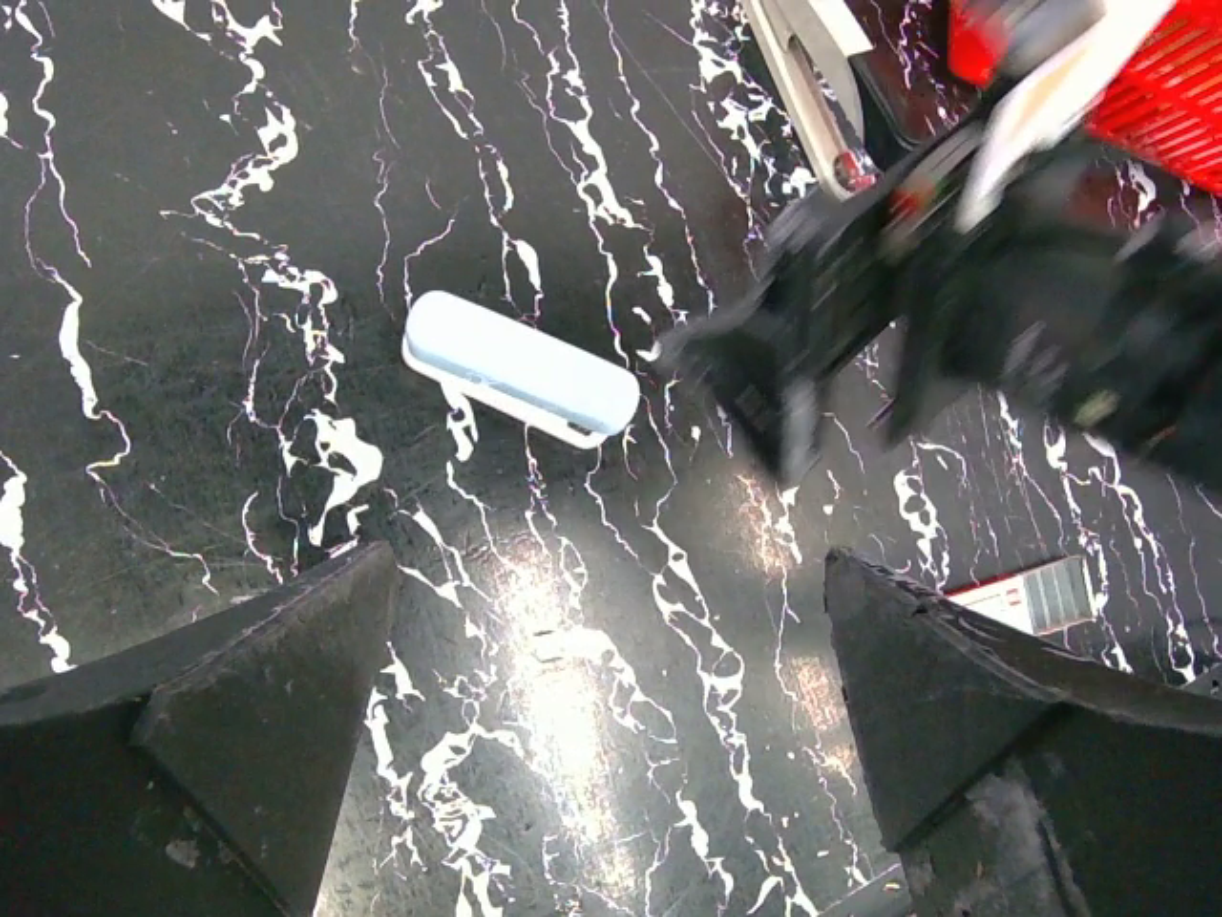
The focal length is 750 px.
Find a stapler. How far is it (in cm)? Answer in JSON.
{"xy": [520, 367], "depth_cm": 31.7}
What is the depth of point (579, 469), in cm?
36.8
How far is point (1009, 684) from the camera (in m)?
0.080
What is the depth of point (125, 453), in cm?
29.9
